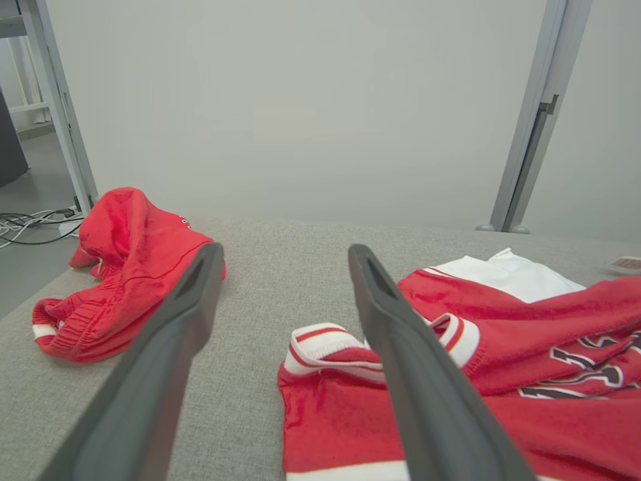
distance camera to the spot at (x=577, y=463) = 7 inches
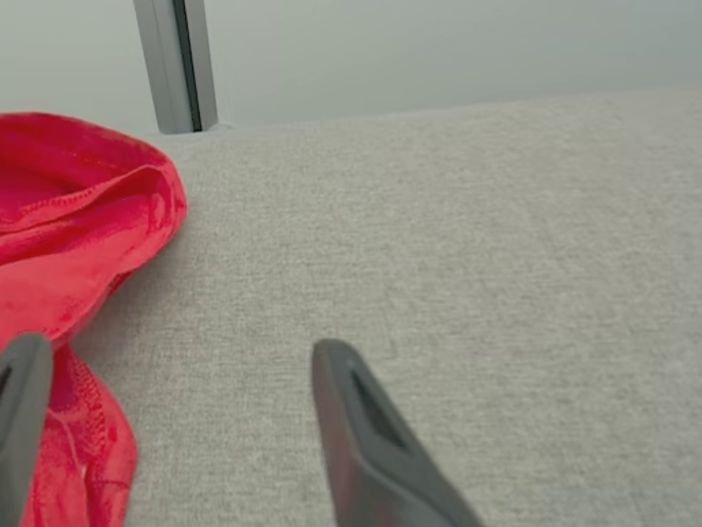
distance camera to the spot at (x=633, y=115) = 15 inches
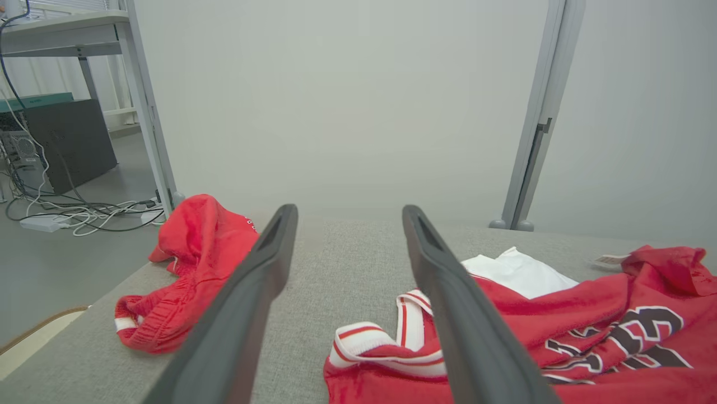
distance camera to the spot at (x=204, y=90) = 29 inches
